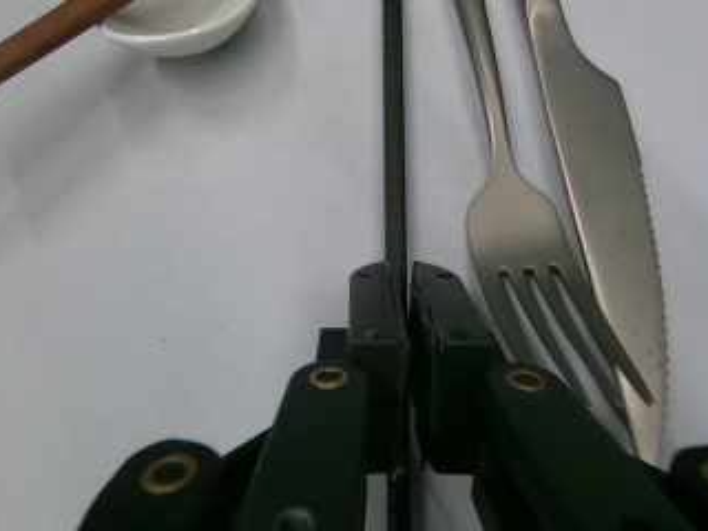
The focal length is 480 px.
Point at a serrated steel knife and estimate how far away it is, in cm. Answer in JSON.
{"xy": [587, 113], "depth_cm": 12.3}
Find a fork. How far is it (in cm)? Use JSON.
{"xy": [518, 246], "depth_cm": 11.3}
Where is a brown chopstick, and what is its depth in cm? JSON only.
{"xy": [34, 34], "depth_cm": 11.5}
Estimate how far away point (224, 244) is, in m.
0.121
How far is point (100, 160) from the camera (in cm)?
13.2
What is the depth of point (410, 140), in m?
0.128
